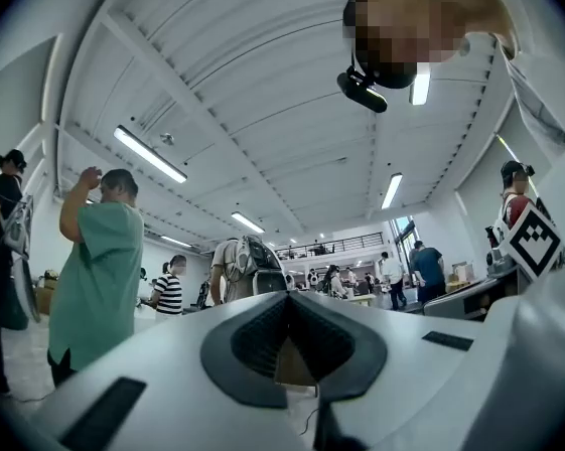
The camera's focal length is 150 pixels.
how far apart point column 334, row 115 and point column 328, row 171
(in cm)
about 101.6cm
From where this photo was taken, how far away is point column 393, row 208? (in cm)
about 361.8cm
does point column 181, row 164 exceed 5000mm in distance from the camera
no
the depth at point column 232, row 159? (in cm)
about 184.6cm
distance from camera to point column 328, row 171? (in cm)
about 239.1cm
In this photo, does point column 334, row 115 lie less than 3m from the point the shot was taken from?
yes
